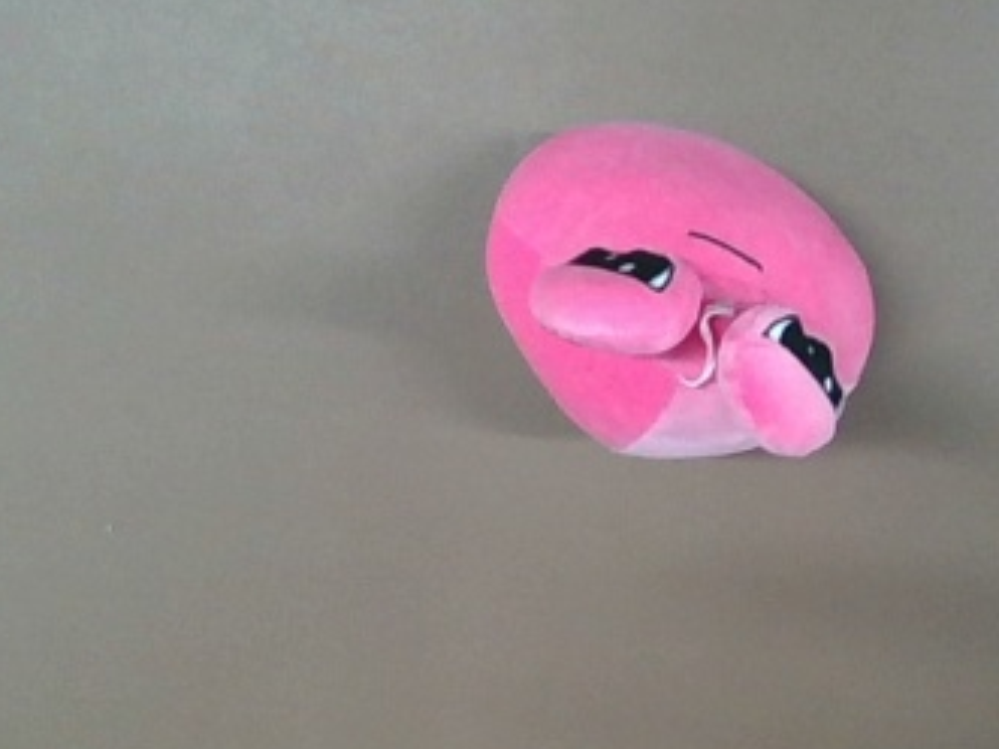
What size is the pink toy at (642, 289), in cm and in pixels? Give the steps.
Actual size ≈ 16.8 cm
Endpoints: (493, 289), (867, 289)
Size in pixels = 867 − 493 = 374 px
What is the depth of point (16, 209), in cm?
61.9
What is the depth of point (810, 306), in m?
0.490
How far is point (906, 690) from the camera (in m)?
0.658
